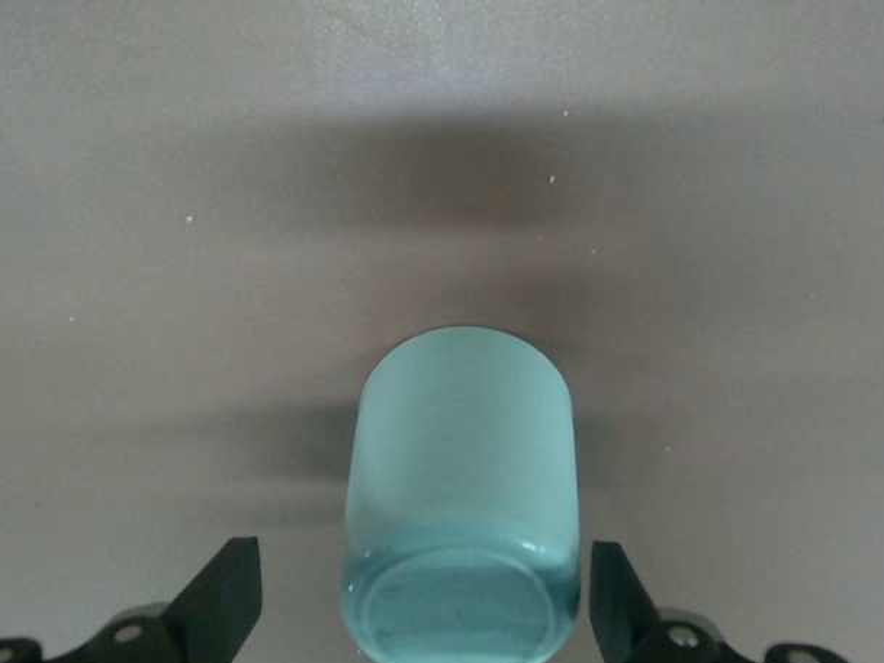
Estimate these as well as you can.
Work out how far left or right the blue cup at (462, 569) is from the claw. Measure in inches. Something like 0.4 in right.
